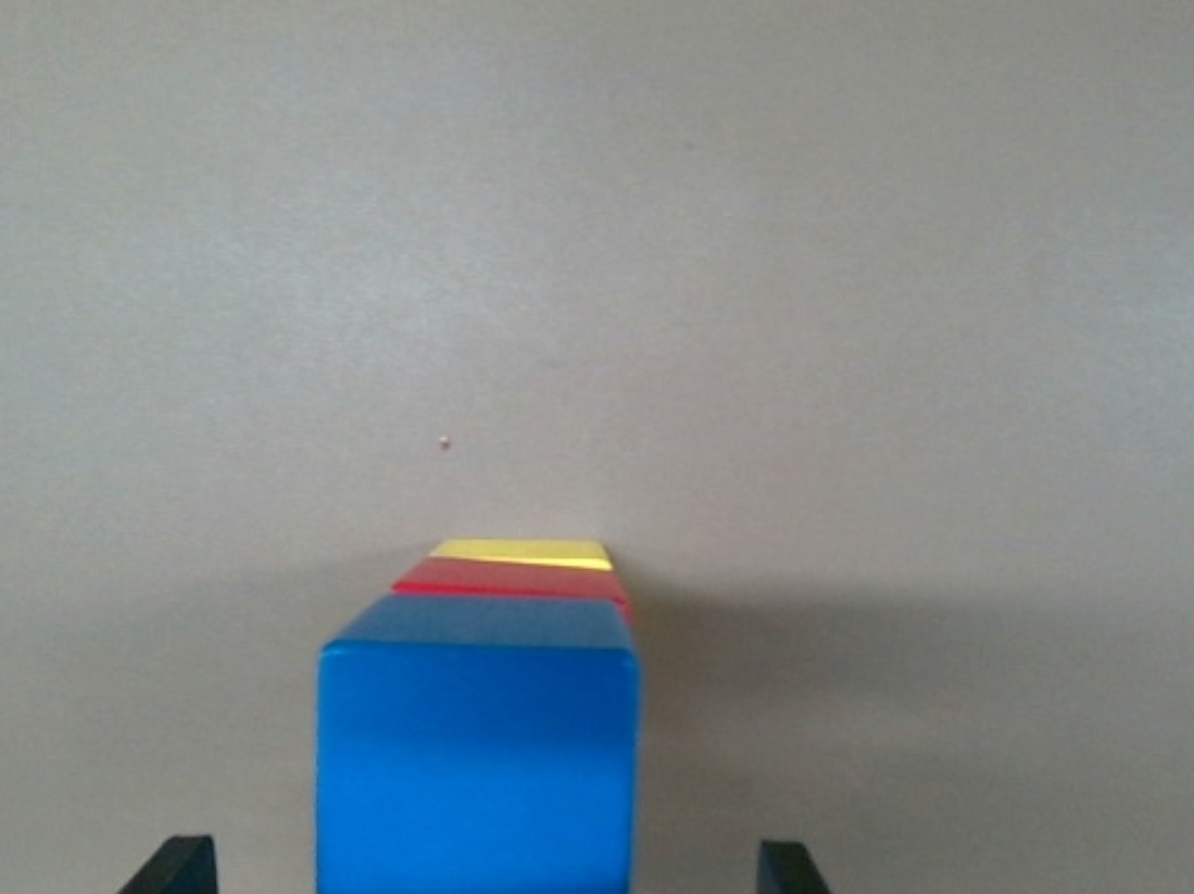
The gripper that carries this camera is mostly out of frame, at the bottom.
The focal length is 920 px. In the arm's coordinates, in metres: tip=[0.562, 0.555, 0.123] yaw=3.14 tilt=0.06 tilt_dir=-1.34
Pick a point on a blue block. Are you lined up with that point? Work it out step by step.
Blue block: pixel (476, 778)
Going straight down, the gripper lands at: (497, 866)
Error right in the image ≈ 0.000 m
Error up in the image ≈ 0.025 m
Image right, in the arm's axes = (cos(yaw), sin(yaw)) = (cos(3.14), sin(3.14)) = (-1.000, 0.002)
Image up, in the arm's axes = (-sin(yaw), cos(yaw)) = (-0.002, -1.000)
Move = error right · image right + error up · image up = 0.000 · (-1.000, 0.002) + 0.025 · (-0.002, -1.000) = (0.000, -0.025) m
New position = tip + move = (0.562, 0.555) + (0.000, -0.025) = (0.562, 0.530) m
Distance to move = √(0.000² + (-0.025)²) = 0.025 m
Lined up (within 0.02 m)? 0.025 ≥ 0.02, so no
